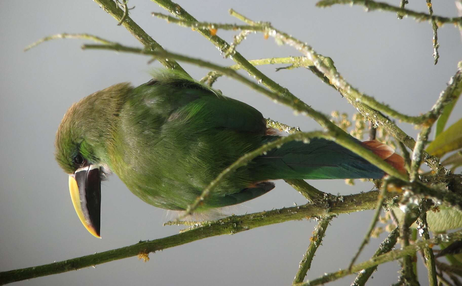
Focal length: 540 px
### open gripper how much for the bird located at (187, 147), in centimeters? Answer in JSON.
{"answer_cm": 10.2}

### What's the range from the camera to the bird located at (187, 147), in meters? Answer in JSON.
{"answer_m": 0.409}

